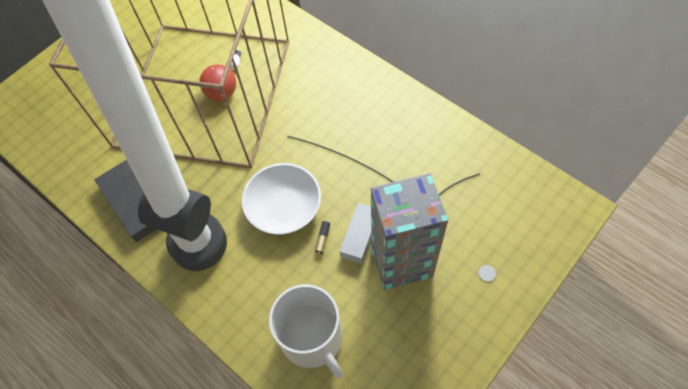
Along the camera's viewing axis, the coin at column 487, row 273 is 35 inches out.
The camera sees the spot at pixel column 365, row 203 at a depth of 37 inches.
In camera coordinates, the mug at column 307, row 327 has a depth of 34 inches.
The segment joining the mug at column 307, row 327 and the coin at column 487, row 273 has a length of 11 inches.
